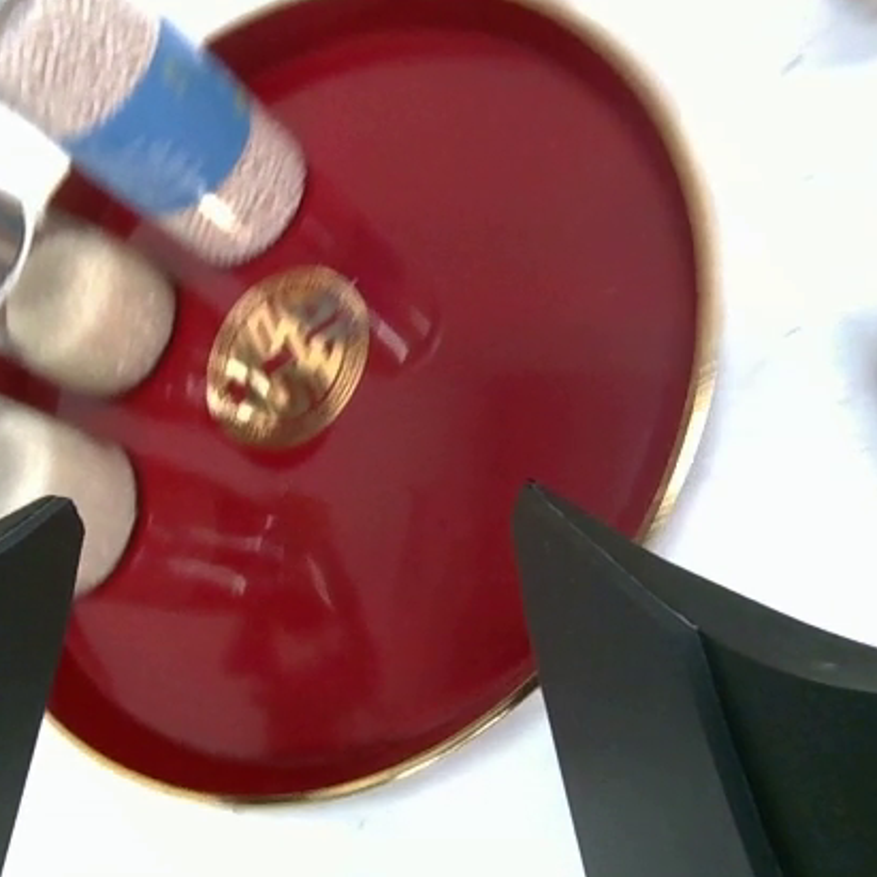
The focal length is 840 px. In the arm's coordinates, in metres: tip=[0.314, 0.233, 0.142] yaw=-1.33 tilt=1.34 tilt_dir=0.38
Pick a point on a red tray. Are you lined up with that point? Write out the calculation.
Red tray: at (306, 630)
Where the gripper would land if lowered vertically: (519, 613)
Gap right in the image ≈ -0.071 m
Gap up in the image ≈ 0.001 m
Image right, in the arm's axes = (cos(yaw), sin(yaw)) = (cos(-1.33), sin(-1.33)) = (0.238, -0.971)
Image up, in the arm's axes = (-sin(yaw), cos(yaw)) = (0.971, 0.238)
Move = gap right * image right + gap up * image up = -0.071 * (0.238, -0.971) + 0.001 * (0.971, 0.238) = (-0.016, 0.069) m
Goal = tip + move = (0.314, 0.233) + (-0.016, 0.069) = (0.298, 0.302) m
Length of the move = sqrt((-0.016)^2 + 0.069^2) = 0.071 m
Lined up (within 0.02 m)? 0.071 >= 0.02, so no
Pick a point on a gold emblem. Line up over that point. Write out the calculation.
Gold emblem: at (291, 346)
Where the gripper would land if lowered vertically: (519, 613)
Gap right in the image ≈ -0.074 m
Gap up in the image ≈ 0.105 m
Image right, in the arm's axes = (cos(yaw), sin(yaw)) = (cos(-1.33), sin(-1.33)) = (0.238, -0.971)
Image up, in the arm's axes = (-sin(yaw), cos(yaw)) = (0.971, 0.238)
Move = gap right * image right + gap up * image up = -0.074 * (0.238, -0.971) + 0.105 * (0.971, 0.238) = (0.084, 0.097) m
Goal = tip + move = (0.314, 0.233) + (0.084, 0.097) = (0.398, 0.330) m
Length of the move = sqrt(0.084^2 + 0.097^2) = 0.128 m
Lined up already (within 0.02 m)? 0.128 >= 0.02, so no
